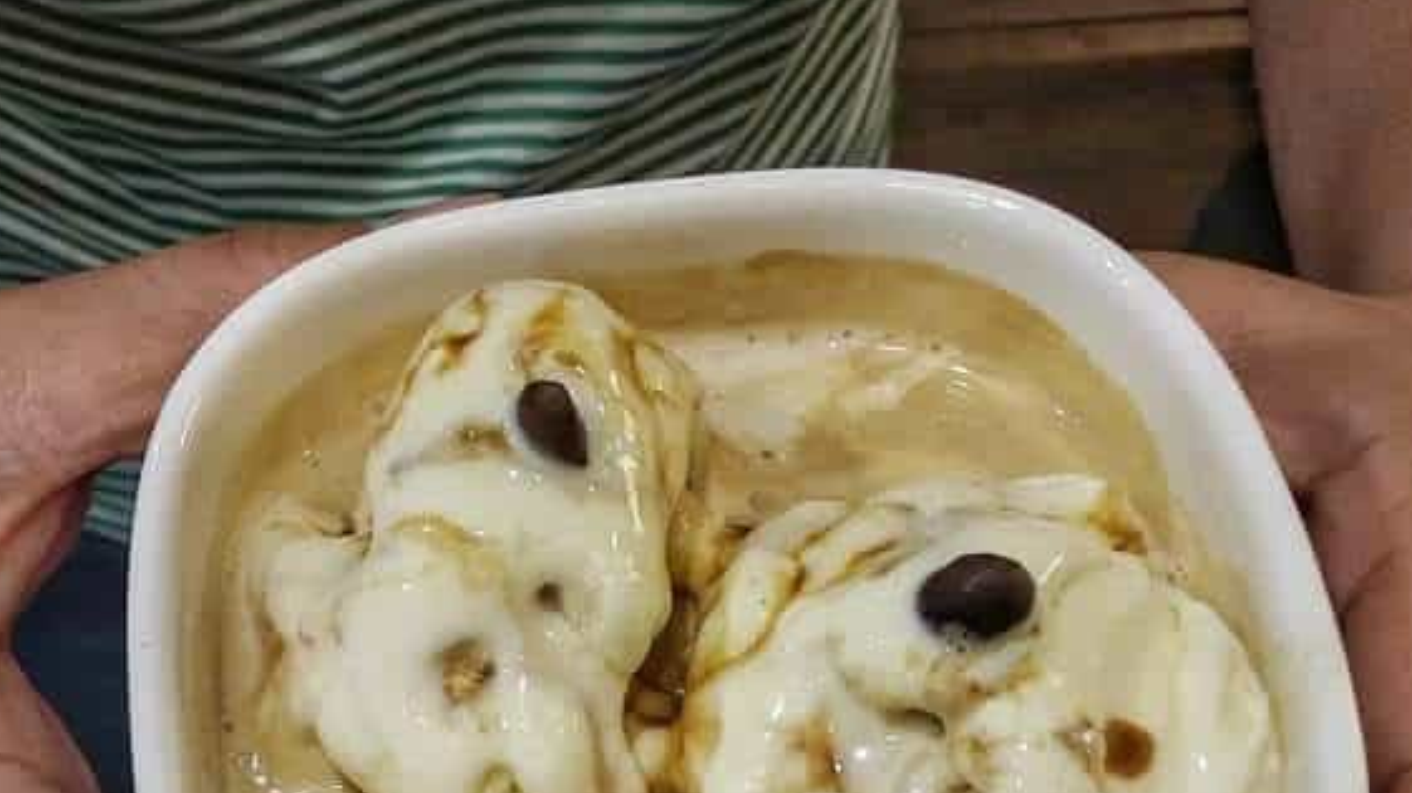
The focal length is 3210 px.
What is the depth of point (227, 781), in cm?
34.6
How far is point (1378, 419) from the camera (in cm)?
38.3
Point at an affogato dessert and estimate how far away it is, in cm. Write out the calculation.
Pixel: (733, 708)
Endpoints: (227, 686), (1277, 746)
Size in the image = sqrt((1277 - 227)^2 + (746 - 686)^2) = 1052 px
Actual size: about 11.1 cm
Depth = focal length * actual size / size in the image = 3210 * 11.1 / 1052 = 33.9 cm
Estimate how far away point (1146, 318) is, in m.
0.35
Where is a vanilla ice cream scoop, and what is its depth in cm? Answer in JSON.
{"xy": [494, 585], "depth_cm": 33.8}
